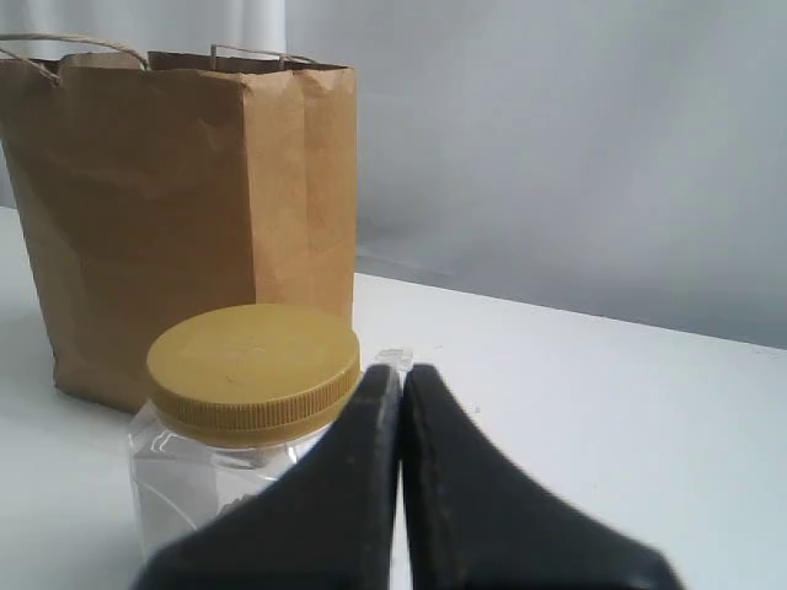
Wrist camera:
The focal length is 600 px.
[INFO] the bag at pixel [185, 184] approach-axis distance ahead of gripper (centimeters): 28
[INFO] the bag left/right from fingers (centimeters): 13 to the left
